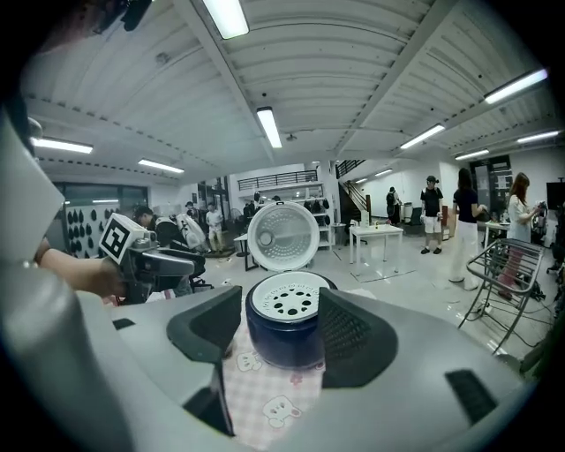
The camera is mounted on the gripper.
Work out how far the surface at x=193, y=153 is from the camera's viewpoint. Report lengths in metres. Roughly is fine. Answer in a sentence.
I'd say 2.8 m.
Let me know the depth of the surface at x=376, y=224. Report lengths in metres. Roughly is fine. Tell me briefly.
2.0 m or so.
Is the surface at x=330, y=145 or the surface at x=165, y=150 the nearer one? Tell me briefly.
The surface at x=165, y=150, I think.
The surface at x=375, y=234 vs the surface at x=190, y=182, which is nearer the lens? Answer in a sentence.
It's the surface at x=375, y=234.
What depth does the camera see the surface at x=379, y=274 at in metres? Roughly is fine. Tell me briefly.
1.9 m or so.
